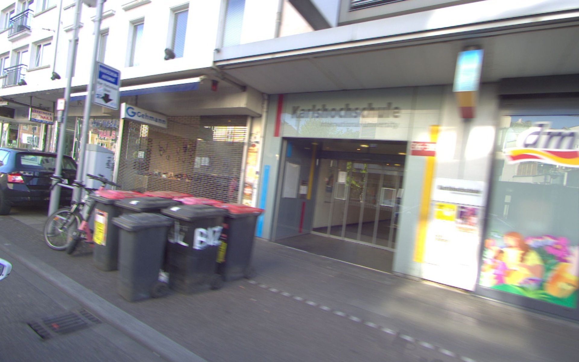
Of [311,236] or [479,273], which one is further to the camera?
[311,236]

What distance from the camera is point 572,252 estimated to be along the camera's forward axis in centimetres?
428

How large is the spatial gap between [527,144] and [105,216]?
6.31 metres

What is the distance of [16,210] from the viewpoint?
7.16m

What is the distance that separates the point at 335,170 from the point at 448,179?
17.5 ft

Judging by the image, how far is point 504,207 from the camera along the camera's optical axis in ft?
15.6

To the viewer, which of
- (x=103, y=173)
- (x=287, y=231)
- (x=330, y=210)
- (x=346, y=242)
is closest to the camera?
(x=103, y=173)

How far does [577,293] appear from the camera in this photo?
4244mm

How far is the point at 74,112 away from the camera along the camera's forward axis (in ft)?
41.4

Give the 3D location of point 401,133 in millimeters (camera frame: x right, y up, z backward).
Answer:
(2088, 1013, -5594)

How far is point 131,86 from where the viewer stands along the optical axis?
761cm

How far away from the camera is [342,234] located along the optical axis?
31.3 ft

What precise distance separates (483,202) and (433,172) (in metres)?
0.89

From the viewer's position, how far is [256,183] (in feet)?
23.9

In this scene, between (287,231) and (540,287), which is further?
(287,231)

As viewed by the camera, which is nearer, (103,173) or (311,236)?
(103,173)

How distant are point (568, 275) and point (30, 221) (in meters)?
9.72

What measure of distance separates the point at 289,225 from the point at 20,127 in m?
17.2

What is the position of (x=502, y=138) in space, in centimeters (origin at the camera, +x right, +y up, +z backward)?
(339, 78, -477)

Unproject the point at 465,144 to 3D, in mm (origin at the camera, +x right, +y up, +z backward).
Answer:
(2967, 732, -5063)

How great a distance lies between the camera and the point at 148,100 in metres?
8.76

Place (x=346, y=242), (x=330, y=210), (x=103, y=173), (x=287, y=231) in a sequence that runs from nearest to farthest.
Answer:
(x=103, y=173) → (x=287, y=231) → (x=346, y=242) → (x=330, y=210)

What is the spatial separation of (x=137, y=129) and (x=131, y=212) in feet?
27.3
